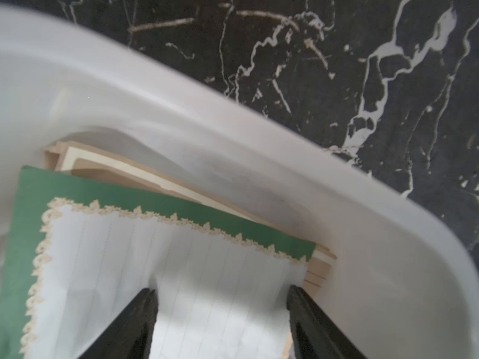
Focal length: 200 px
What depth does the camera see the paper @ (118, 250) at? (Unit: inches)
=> 3.4 in.
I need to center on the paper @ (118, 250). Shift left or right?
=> Left.
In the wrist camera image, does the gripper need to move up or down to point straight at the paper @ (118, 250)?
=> Up.
